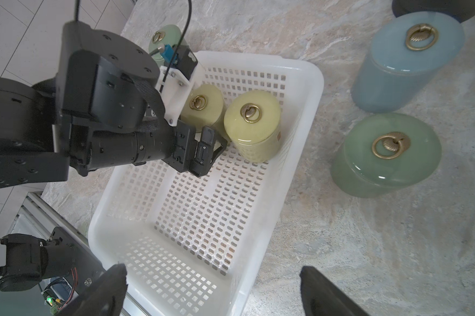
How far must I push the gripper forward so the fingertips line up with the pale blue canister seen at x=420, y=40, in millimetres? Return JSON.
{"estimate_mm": 180}
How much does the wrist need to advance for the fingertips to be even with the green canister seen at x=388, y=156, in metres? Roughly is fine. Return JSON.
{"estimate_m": 0.11}
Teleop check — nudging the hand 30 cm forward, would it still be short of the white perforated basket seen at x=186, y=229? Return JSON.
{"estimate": false}
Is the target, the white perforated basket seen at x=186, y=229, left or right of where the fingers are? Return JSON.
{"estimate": "left"}
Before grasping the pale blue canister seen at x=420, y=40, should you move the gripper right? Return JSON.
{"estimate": true}
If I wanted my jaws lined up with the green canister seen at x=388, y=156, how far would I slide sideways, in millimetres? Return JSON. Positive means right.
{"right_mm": 181}
